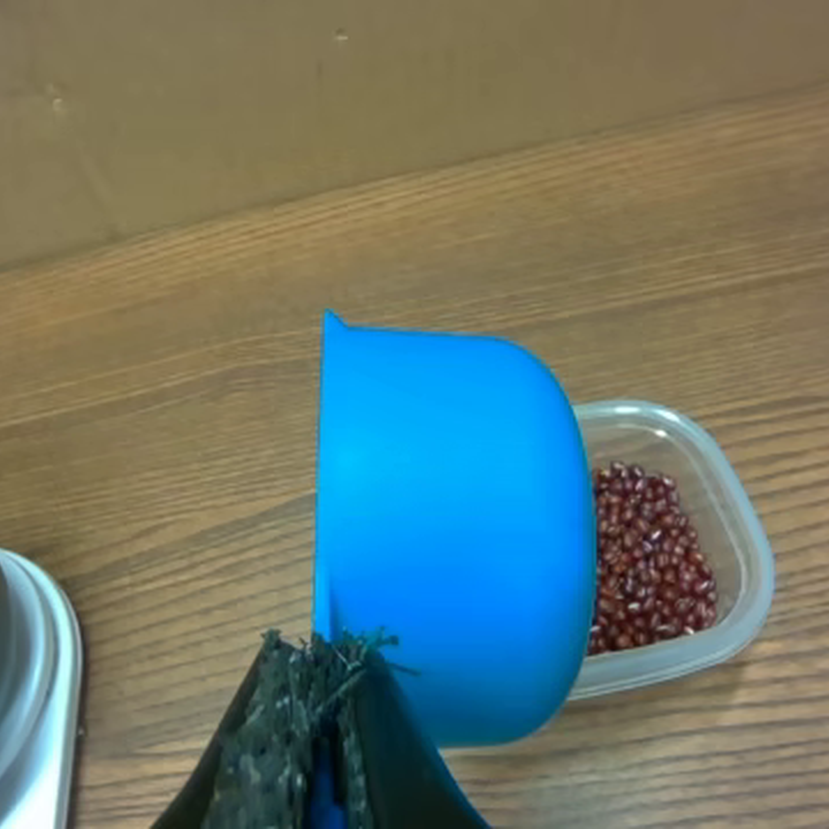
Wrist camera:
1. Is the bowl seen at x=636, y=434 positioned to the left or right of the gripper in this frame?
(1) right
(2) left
1
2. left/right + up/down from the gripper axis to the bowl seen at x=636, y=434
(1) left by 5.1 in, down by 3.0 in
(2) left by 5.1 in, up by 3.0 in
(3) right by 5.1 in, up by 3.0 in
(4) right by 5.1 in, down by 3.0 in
4
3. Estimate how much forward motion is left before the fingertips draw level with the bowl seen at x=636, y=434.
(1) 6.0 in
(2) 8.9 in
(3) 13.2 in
2
